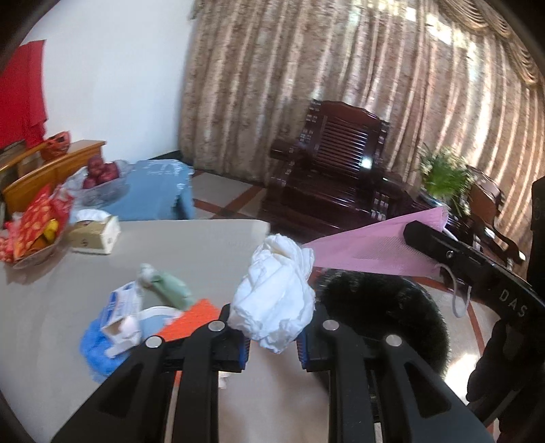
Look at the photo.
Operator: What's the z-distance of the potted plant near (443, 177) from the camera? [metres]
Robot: 1.052 m
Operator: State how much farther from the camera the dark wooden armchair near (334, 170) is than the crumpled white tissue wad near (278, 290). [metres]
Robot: 1.531 m
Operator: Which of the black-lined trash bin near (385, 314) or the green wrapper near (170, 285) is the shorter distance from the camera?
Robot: the green wrapper
